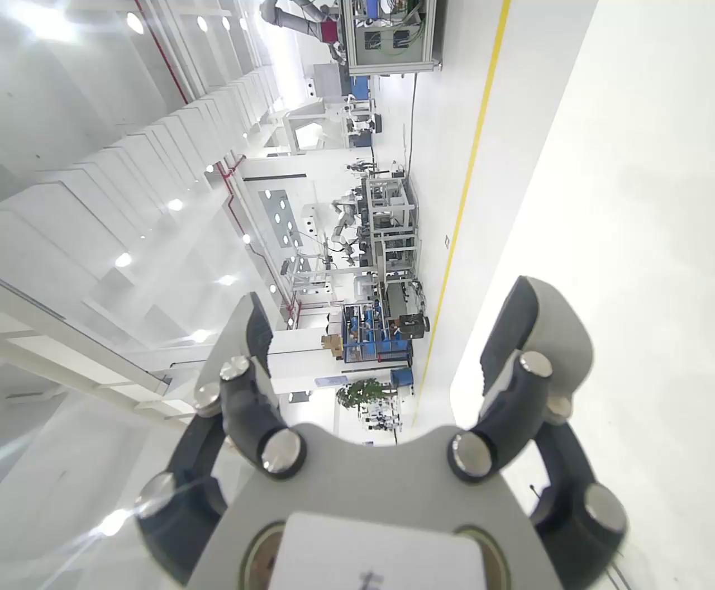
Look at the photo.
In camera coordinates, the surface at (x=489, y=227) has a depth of 185.4 centimeters.
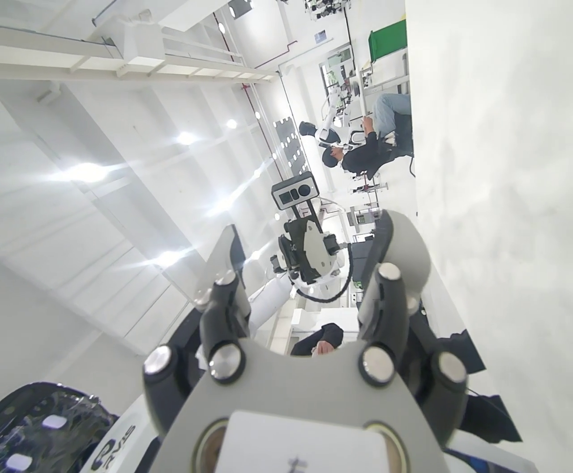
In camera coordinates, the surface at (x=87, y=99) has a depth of 378.5 centimeters.
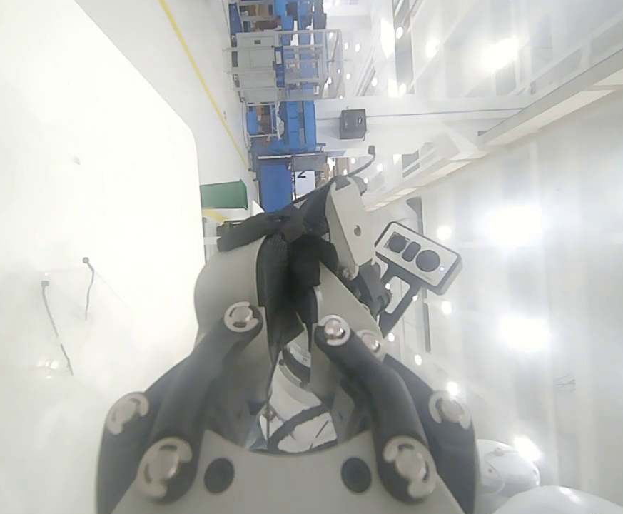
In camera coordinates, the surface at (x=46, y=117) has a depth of 28.6 centimeters.
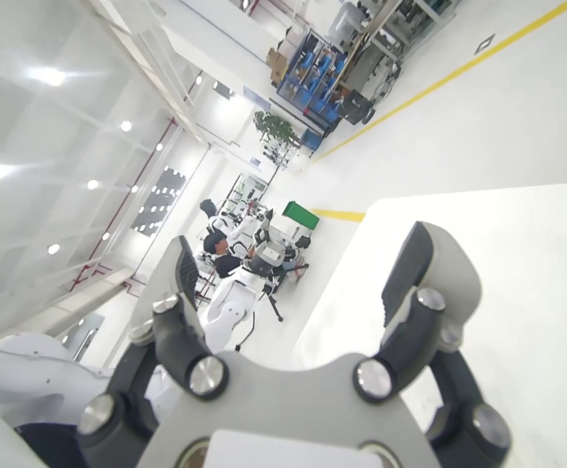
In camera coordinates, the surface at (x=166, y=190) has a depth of 741.8 centimeters.
